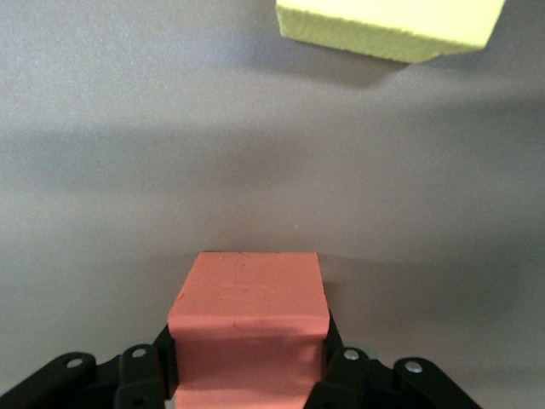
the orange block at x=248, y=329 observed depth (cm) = 12
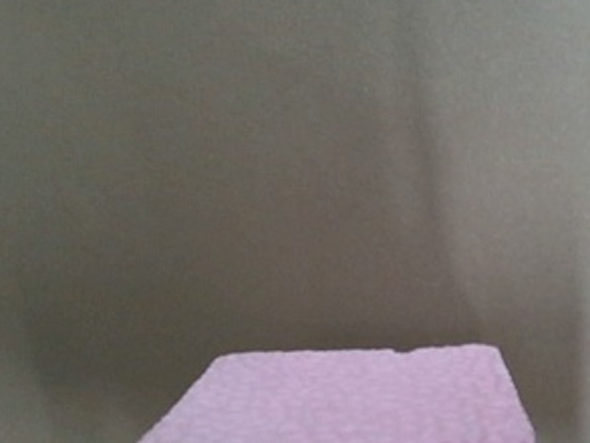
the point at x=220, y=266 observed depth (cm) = 19
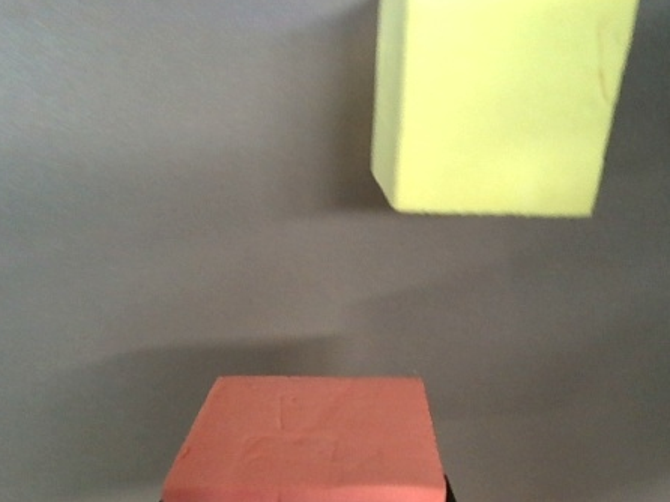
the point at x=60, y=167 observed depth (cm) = 21
